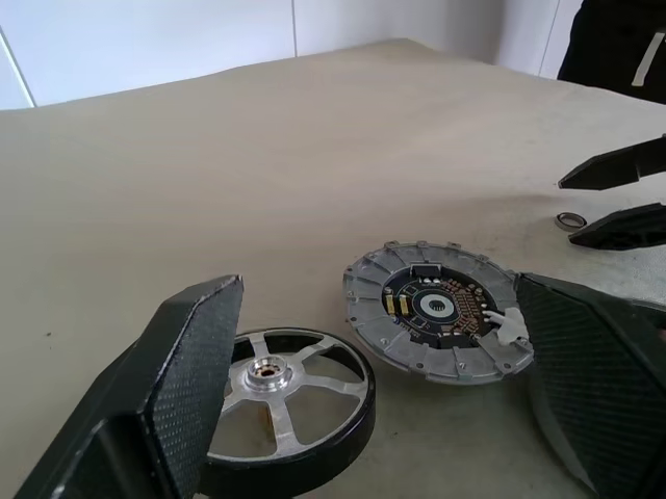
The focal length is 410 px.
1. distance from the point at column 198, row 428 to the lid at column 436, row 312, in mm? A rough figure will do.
139
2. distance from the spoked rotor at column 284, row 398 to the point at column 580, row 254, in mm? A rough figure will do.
231
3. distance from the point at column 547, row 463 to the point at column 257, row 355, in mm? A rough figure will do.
128
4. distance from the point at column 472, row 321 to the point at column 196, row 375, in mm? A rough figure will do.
144
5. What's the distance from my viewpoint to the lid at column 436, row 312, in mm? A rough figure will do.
191
